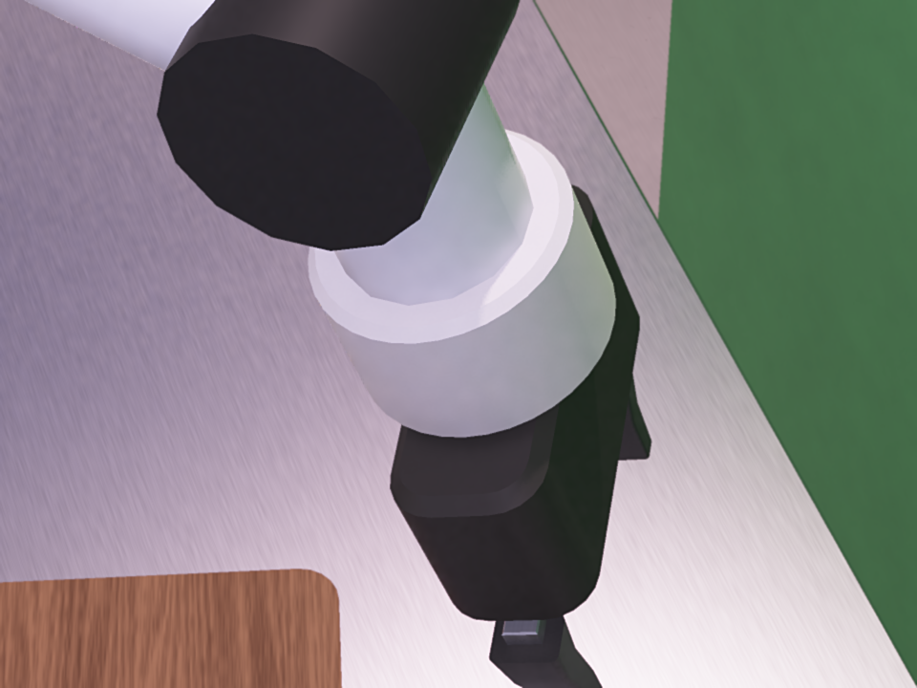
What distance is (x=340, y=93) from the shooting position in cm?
67.9

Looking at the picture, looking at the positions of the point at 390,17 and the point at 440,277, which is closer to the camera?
the point at 390,17

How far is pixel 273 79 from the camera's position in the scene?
683 millimetres

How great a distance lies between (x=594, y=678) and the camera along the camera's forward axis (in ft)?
2.80

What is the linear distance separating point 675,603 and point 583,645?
37 mm

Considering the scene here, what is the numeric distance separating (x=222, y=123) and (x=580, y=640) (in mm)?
361

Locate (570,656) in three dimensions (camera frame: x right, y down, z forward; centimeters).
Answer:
(3.1, 8.7, 82.8)

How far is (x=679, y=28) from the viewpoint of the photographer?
4.809ft

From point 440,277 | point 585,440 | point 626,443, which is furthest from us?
point 626,443

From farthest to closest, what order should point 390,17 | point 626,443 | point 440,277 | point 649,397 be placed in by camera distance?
point 649,397, point 626,443, point 440,277, point 390,17

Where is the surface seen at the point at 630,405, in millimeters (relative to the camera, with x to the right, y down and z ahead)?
(52, 19, 902)

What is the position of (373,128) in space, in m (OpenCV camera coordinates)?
(-0.020, -0.050, 0.684)

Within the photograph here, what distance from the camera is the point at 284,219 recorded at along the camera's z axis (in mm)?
718

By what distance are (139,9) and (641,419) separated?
0.27 m

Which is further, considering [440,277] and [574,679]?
[574,679]

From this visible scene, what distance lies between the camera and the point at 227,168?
2.332ft

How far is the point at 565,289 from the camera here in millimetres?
762

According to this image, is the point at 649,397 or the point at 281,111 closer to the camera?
the point at 281,111

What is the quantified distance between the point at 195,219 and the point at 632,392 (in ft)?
0.95

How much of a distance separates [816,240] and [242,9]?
71.0 centimetres

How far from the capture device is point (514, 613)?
0.81m

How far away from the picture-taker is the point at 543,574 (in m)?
0.80

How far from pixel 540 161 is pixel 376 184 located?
0.09 metres
